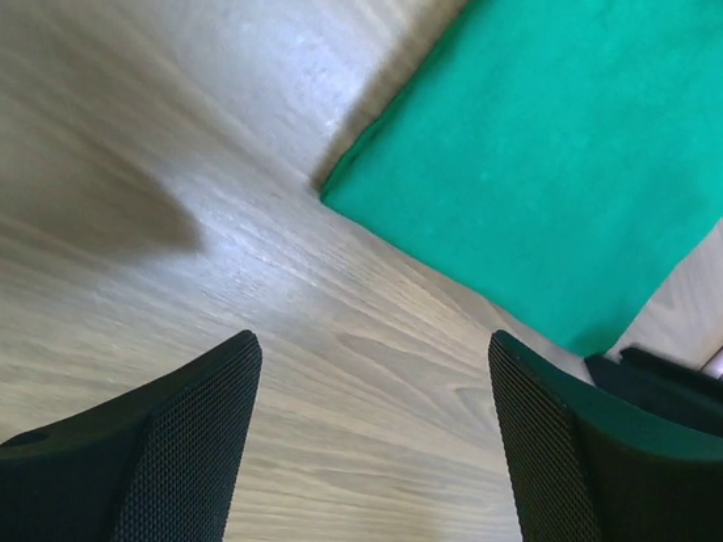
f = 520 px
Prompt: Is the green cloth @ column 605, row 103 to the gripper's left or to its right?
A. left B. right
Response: B.

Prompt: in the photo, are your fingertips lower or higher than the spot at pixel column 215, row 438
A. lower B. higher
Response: B.

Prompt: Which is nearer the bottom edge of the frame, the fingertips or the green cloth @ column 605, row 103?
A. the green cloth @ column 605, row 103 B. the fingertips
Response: B.

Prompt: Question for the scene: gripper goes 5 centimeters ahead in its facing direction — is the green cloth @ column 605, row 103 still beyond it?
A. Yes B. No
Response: A.

